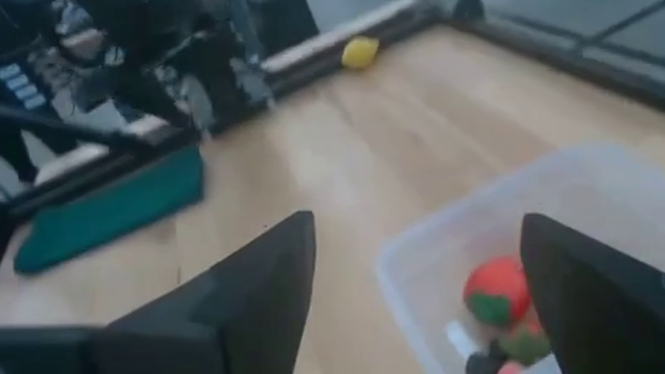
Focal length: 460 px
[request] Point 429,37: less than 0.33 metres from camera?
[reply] Nope
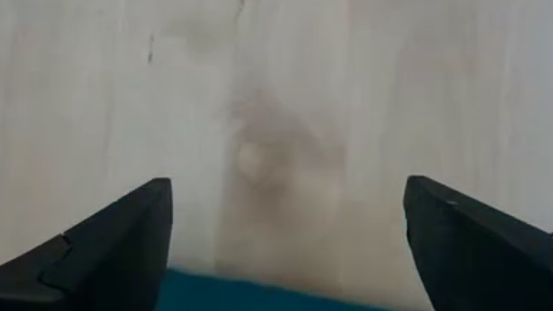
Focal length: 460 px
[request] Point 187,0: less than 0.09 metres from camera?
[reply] Nope
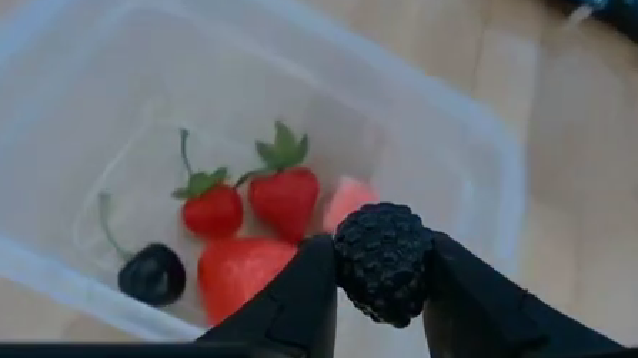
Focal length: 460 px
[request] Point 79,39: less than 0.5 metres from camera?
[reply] Yep
